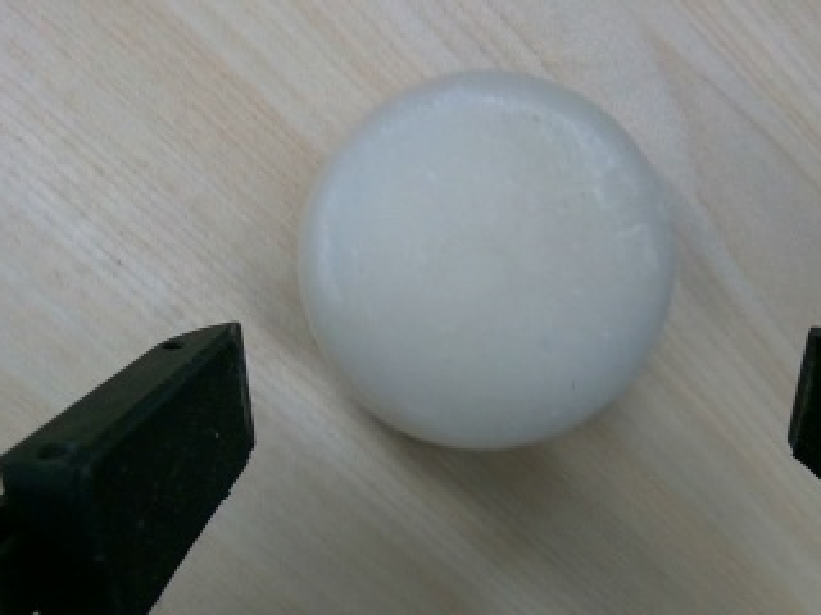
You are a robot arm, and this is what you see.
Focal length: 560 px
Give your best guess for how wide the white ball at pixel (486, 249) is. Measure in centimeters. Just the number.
6.4

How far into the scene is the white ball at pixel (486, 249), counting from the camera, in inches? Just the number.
3.6

